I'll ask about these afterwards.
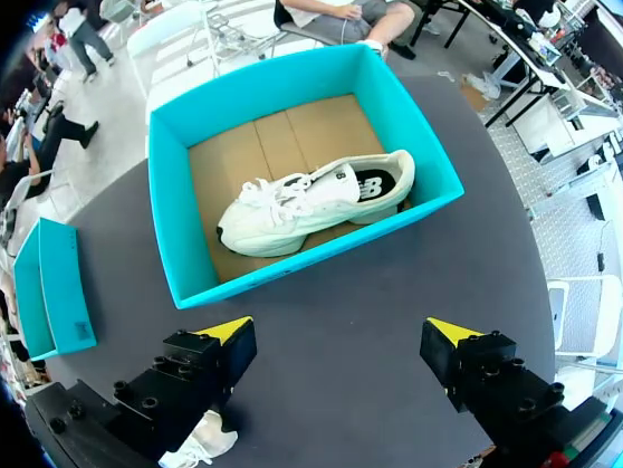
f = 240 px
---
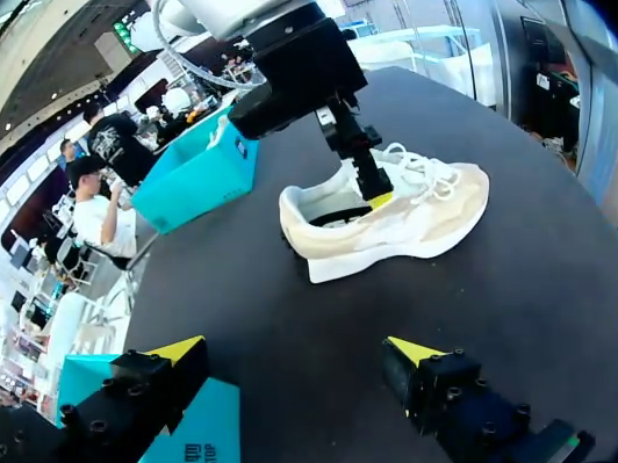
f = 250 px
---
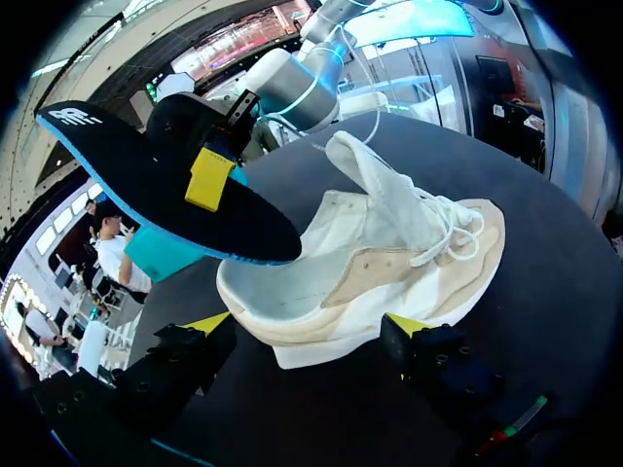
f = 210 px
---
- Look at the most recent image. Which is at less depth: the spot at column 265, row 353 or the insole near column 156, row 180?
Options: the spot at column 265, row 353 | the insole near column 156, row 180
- the insole near column 156, row 180
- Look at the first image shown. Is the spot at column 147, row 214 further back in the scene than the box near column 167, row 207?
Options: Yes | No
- Yes
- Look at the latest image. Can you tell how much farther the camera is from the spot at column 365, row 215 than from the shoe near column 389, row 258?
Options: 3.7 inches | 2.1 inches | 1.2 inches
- 2.1 inches
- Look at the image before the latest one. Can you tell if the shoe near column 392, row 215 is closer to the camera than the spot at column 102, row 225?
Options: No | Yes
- Yes
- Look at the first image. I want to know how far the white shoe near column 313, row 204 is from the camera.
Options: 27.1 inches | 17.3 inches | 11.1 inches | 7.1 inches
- 11.1 inches
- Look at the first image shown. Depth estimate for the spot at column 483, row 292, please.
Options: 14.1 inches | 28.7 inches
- 14.1 inches
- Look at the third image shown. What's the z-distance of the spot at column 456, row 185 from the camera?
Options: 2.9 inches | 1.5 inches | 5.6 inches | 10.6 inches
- 10.6 inches
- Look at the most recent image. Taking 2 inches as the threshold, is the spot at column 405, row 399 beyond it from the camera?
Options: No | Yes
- Yes
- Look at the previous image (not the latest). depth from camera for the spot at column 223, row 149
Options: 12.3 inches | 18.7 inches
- 18.7 inches
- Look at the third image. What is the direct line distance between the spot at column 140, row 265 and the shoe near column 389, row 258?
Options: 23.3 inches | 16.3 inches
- 23.3 inches
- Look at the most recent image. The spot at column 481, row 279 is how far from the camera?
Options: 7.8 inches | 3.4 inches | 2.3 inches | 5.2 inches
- 5.2 inches
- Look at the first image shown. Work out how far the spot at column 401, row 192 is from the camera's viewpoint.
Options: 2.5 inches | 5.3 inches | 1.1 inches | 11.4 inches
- 11.4 inches
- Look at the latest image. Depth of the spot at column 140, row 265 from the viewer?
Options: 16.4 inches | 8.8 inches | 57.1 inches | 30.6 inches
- 16.4 inches
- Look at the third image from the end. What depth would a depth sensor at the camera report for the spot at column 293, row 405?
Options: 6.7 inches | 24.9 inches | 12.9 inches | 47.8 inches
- 12.9 inches
